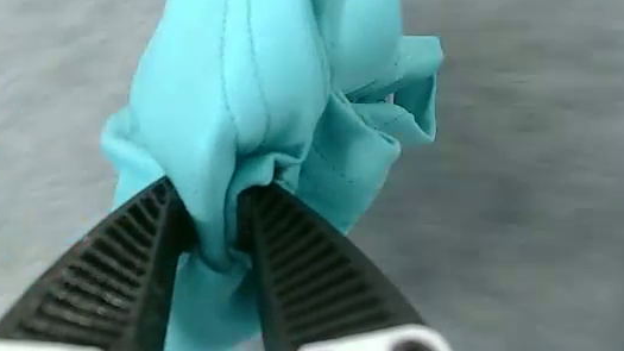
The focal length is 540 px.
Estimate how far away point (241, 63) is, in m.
0.113
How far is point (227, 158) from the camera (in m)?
0.117
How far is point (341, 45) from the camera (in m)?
0.131
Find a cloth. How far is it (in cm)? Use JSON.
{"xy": [281, 74], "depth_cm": 11.3}
